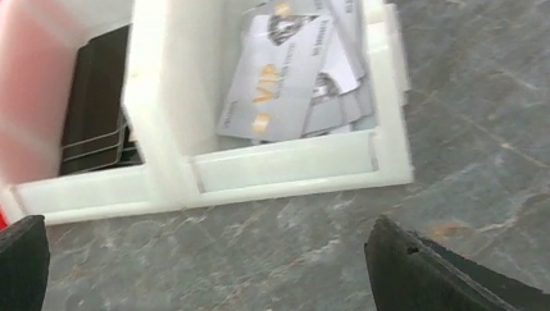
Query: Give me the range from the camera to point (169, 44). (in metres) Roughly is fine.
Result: roughly 0.29 metres
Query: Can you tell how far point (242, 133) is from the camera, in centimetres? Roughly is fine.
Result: roughly 32 centimetres
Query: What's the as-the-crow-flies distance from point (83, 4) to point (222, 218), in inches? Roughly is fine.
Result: roughly 8 inches
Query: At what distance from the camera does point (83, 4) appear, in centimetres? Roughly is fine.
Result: roughly 38 centimetres
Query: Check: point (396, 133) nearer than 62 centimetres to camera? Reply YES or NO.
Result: YES
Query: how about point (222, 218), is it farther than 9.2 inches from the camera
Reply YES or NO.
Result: YES
